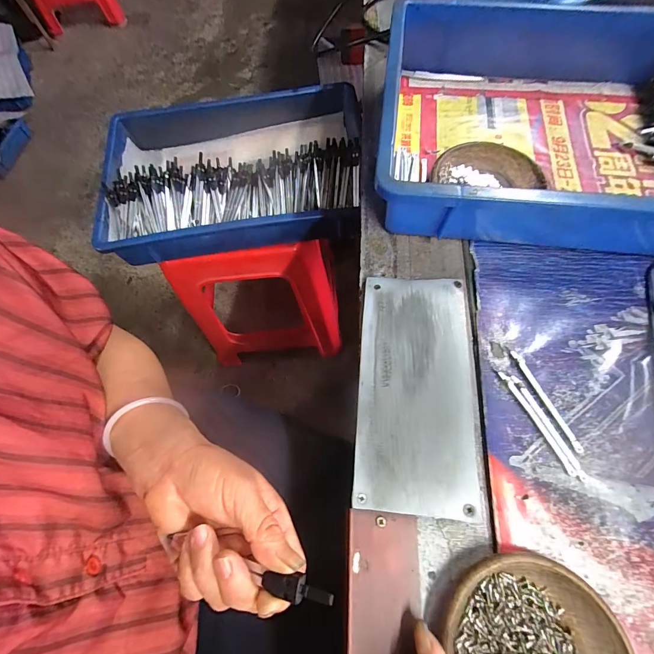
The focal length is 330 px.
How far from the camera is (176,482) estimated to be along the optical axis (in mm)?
228

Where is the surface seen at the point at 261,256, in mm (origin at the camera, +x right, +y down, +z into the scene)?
(-109, -119, 553)

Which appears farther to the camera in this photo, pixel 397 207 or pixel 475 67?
pixel 475 67

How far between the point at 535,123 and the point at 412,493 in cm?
43.2

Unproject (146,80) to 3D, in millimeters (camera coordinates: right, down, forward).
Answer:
(-729, -998, 1328)

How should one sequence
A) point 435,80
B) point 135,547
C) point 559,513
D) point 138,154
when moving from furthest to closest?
point 138,154
point 435,80
point 135,547
point 559,513

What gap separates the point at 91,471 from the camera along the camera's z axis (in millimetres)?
238

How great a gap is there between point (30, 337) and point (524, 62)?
23.22 inches

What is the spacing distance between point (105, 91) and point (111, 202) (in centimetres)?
132.0

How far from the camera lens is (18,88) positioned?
4.142 ft

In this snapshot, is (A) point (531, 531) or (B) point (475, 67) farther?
(B) point (475, 67)

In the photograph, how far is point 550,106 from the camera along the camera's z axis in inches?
15.64

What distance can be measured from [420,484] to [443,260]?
8.19 inches

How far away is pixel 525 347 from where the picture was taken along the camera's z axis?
0.976 feet

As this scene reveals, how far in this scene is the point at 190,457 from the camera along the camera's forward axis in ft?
0.768

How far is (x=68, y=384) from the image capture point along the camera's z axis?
25.6 centimetres

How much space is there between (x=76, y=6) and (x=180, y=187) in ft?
5.513

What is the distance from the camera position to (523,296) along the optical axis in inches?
12.50

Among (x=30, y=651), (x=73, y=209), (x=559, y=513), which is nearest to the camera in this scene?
(x=30, y=651)

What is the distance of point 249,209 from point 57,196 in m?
1.126

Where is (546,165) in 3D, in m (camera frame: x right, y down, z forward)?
(0.245, -0.181, 0.368)

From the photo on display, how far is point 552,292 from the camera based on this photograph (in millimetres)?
318

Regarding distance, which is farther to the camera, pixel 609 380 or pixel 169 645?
pixel 609 380
